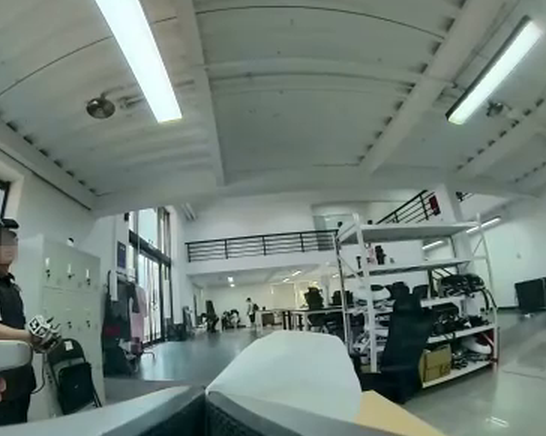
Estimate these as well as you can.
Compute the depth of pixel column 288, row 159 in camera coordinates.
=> 9.6 ft.
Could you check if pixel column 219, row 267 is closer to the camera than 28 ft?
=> Yes.
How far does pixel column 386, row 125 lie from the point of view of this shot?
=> 8.3 ft.
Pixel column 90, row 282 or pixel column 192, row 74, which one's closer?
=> Pixel column 192, row 74.
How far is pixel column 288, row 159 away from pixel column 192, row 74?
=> 5.4 ft.
